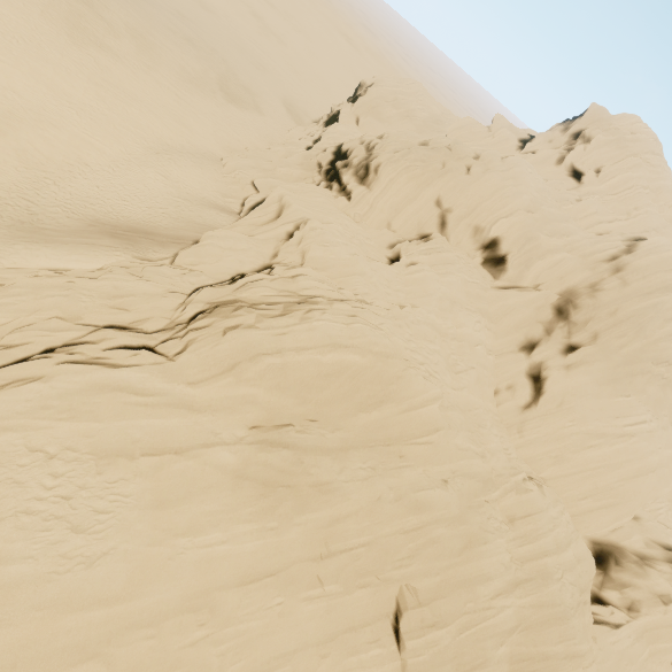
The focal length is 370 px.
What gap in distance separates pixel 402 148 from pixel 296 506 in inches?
1095

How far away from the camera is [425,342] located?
1993 centimetres

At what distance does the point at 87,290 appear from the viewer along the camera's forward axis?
54.1 feet

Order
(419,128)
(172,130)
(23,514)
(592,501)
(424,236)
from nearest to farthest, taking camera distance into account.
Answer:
(23,514) → (592,501) → (424,236) → (172,130) → (419,128)

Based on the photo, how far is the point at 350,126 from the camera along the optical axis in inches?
1715

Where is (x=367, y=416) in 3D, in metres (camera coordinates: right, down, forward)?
(1.33, 3.35, 15.52)

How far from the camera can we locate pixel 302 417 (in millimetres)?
14818

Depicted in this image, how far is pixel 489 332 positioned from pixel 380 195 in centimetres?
1329

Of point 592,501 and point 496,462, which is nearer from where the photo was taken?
point 496,462

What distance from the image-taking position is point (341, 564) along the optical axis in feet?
49.4

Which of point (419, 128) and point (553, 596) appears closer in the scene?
point (553, 596)

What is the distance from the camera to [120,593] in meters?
10.7

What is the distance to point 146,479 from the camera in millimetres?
11856

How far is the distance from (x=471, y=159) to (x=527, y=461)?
21.4 meters

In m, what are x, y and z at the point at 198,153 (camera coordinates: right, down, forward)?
(-14.02, -18.73, 37.36)

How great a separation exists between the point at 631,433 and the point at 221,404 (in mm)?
22966

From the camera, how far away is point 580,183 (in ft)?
98.7

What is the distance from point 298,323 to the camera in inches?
539

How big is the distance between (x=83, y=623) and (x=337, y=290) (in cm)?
1444

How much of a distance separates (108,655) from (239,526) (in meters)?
4.43

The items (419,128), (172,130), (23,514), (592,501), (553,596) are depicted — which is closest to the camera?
(23,514)

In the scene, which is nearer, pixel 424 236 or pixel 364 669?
pixel 364 669

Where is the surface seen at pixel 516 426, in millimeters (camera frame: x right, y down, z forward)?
(11128, 5539, 22504)
